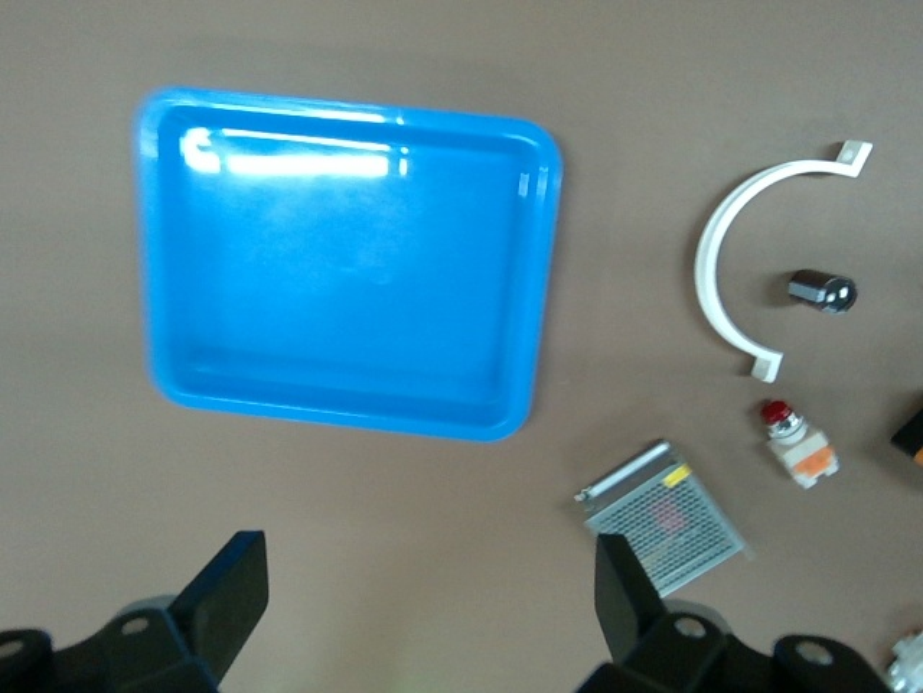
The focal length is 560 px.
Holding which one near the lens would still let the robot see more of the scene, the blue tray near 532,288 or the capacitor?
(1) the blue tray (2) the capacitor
(2) the capacitor
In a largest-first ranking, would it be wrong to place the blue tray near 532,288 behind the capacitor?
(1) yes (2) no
(1) yes
